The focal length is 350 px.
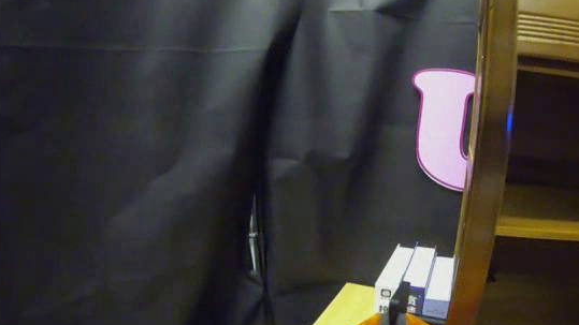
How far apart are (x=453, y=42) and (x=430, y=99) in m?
0.093

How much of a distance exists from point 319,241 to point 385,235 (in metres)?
0.089

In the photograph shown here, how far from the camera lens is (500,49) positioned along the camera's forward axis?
11.7 cm

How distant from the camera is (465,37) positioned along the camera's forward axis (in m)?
0.370

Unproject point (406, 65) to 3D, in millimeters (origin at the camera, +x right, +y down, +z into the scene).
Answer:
(144, -142, 406)

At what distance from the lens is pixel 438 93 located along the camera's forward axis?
39.4 centimetres

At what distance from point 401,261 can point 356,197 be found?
0.167 meters

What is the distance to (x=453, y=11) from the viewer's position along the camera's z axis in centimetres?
37.2

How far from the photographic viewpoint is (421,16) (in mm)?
389

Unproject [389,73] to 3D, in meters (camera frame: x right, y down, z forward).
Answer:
(0.122, -0.130, 0.409)

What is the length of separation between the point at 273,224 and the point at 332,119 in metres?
0.168

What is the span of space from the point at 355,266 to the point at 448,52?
35.3 cm

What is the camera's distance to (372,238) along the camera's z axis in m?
0.443

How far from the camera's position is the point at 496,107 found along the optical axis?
124mm

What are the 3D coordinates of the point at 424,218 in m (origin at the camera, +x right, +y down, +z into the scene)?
(0.176, 0.086, 0.424)

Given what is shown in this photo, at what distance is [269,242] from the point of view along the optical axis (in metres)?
0.440

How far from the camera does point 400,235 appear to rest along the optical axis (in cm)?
43.6

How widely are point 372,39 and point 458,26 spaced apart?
0.379ft
